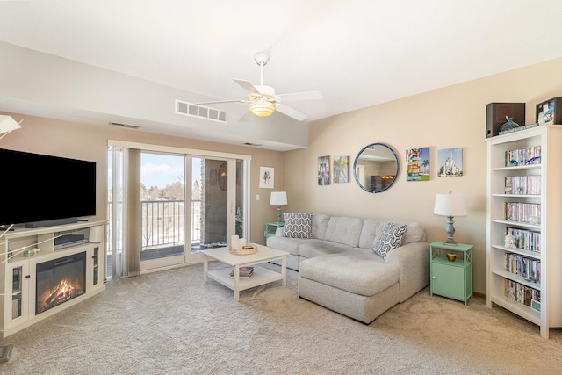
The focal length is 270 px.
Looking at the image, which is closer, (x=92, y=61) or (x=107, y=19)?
(x=107, y=19)

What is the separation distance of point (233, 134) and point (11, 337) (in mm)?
3274

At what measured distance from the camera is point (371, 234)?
12.9ft

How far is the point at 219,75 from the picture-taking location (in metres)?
3.23

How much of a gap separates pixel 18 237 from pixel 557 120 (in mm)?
5228

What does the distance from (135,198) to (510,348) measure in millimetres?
4570

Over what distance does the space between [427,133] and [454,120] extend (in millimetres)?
352

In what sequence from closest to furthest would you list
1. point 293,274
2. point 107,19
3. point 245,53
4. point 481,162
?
point 107,19, point 245,53, point 481,162, point 293,274

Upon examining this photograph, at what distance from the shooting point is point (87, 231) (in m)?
3.39

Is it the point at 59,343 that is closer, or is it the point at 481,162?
the point at 59,343

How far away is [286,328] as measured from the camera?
98.5 inches

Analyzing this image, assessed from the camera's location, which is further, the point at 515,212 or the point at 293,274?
the point at 293,274

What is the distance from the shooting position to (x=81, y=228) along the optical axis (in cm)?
325

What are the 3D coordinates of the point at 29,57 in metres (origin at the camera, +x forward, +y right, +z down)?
(2.62, -2.45, -1.26)

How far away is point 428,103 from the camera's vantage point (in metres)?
3.72

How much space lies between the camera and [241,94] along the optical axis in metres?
3.92

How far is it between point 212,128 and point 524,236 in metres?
3.95

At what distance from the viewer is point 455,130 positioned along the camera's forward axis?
11.4ft

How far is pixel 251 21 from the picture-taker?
2221mm

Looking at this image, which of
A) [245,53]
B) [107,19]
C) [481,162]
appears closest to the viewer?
[107,19]

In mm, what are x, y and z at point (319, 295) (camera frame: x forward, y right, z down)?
(2945, 418, 1182)

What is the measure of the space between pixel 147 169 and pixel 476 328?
15.0 ft

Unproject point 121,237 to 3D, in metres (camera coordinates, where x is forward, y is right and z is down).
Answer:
(3.91, -2.32, 0.73)
